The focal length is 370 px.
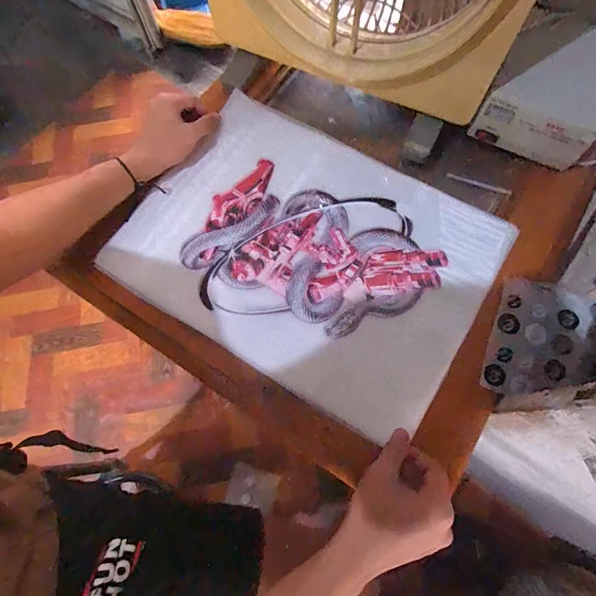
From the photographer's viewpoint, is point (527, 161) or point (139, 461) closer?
point (527, 161)

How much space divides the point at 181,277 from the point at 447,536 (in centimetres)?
40.3

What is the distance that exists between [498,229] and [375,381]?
0.874 ft

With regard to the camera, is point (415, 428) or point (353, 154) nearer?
point (415, 428)

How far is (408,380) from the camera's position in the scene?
42.6cm

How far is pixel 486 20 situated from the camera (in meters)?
0.390

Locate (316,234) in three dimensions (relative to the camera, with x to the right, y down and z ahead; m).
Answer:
(0.024, -0.086, 0.496)

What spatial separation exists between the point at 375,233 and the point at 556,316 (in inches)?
9.39

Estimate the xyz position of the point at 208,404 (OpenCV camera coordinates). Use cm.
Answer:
(-24.3, 28.9, 99.5)

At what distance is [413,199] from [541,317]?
21.6 centimetres

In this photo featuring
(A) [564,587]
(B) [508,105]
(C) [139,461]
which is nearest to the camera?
(B) [508,105]

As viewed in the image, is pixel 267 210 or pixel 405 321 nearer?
pixel 405 321

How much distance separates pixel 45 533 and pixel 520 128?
0.735m

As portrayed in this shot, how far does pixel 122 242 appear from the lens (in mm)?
495

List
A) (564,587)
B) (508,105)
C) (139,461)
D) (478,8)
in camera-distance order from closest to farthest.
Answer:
(478,8), (508,105), (564,587), (139,461)

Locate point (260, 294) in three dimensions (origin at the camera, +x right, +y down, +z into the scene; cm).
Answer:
(-4.8, -0.5, 46.8)

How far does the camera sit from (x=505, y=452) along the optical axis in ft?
1.784

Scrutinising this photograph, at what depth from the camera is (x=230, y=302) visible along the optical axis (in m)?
0.464

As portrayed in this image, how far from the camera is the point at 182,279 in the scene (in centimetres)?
48.0

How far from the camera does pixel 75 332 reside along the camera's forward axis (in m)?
1.067

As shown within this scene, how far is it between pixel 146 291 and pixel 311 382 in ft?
0.801

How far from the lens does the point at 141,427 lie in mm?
978

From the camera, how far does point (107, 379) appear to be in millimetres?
1013
